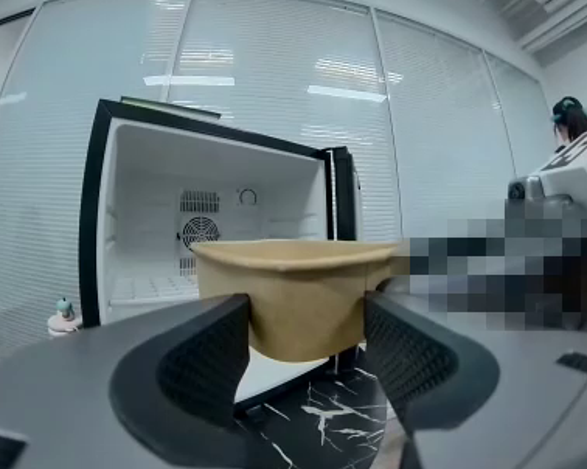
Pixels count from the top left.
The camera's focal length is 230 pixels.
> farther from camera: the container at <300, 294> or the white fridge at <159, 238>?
Depth comparison of the container at <300, 294> and the white fridge at <159, 238>: the farther is the white fridge.
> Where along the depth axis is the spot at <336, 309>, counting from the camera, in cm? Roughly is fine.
The spot at <336, 309> is at a depth of 10 cm.
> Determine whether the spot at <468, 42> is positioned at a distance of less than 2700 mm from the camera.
Yes
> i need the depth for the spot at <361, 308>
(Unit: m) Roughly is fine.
The spot at <361, 308> appears at a camera distance of 0.10 m.
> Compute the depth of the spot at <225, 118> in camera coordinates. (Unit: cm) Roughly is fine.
The distance from the camera to the spot at <225, 118> is 89 cm.
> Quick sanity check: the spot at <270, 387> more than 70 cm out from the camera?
No
